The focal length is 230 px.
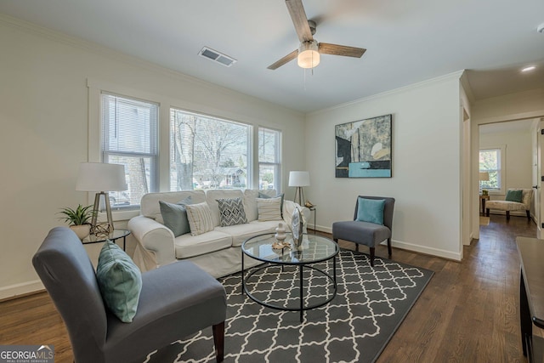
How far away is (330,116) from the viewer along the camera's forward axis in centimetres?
468

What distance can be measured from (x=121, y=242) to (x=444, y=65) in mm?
4543

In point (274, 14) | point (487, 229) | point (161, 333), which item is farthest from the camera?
point (487, 229)

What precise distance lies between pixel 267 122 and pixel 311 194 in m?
1.81

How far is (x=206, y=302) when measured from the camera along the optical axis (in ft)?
4.49

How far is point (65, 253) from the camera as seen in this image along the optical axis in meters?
0.94

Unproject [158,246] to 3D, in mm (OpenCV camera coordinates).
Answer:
(-1050, 598, 2121)

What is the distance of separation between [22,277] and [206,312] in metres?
2.18

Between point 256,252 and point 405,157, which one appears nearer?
point 256,252

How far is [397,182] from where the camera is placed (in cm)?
373

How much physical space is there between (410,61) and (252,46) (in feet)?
6.39

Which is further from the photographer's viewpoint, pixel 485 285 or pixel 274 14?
pixel 485 285

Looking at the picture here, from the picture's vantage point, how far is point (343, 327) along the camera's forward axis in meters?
1.75

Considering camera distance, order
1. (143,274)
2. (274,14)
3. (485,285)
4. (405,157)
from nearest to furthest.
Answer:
(143,274) < (274,14) < (485,285) < (405,157)

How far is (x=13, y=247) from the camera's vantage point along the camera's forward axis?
2.15m

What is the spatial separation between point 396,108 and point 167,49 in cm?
342

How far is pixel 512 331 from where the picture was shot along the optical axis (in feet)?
5.57

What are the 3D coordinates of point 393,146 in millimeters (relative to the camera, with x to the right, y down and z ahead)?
(1989, -572, 3764)

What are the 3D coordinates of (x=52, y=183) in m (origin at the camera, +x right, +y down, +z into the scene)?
(-2.22, 0.02, 2.32)

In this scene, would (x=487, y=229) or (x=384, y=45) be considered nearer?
(x=384, y=45)

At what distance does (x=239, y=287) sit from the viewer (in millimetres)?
2393

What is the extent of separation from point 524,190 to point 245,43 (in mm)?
8323

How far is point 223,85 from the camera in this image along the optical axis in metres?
3.60
